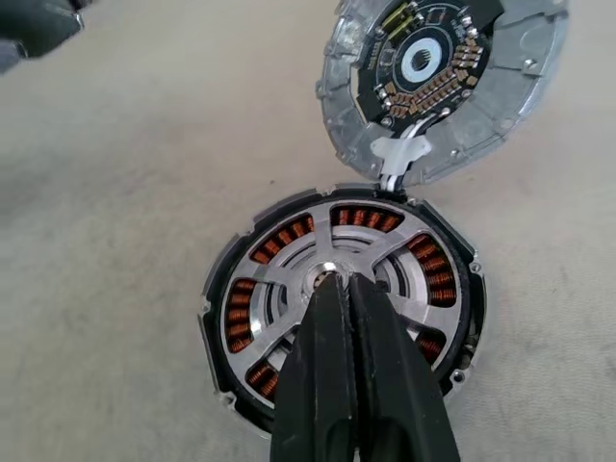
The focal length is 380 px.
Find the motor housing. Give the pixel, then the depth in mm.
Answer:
[302, 276], 113 mm

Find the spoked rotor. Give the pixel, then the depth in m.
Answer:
(324,234), 0.118 m

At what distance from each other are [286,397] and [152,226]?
0.546 feet

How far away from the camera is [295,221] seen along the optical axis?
12.7 cm

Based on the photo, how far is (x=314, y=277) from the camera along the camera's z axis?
112 mm

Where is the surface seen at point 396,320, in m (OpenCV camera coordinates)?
(0.018, 0.019, 0.077)

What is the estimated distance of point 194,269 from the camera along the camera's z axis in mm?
176

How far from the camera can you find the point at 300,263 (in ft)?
0.388

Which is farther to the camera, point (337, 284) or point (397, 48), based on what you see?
point (397, 48)

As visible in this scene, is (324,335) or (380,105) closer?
(324,335)

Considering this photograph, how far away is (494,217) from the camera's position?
0.490ft

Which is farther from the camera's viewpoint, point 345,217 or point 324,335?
point 345,217

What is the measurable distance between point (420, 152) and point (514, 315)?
0.062 metres

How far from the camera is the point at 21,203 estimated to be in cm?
26.5

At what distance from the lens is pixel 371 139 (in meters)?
0.133

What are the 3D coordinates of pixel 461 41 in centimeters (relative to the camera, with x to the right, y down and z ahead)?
(4.8, -5.8, 11.7)

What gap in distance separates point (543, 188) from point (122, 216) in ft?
0.709

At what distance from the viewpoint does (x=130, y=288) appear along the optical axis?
0.592ft

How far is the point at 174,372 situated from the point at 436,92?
13.6 cm
